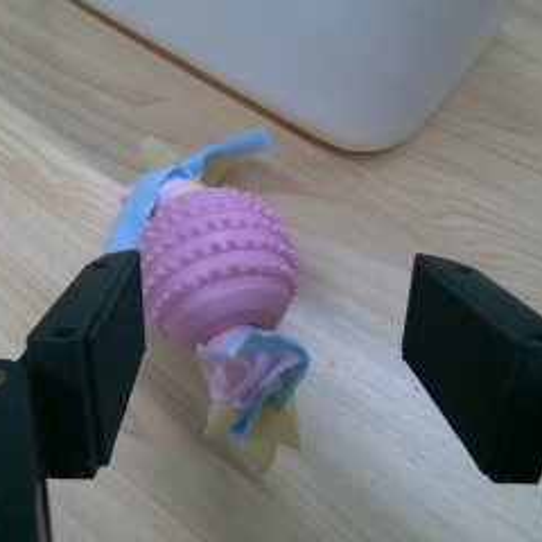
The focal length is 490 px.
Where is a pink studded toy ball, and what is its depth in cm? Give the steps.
Location: (220, 276)
Edges: (199, 189), (231, 328)
Size in the image = sqrt((231 - 199)^2 + (328 - 189)^2) = 143 px
True size ≈ 4.6 cm
Distance = focal length * true size / size in the image = 490 * 4.6 / 143 = 15.8 cm
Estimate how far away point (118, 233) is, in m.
0.185
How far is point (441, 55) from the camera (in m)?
0.182
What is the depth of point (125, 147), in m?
0.233
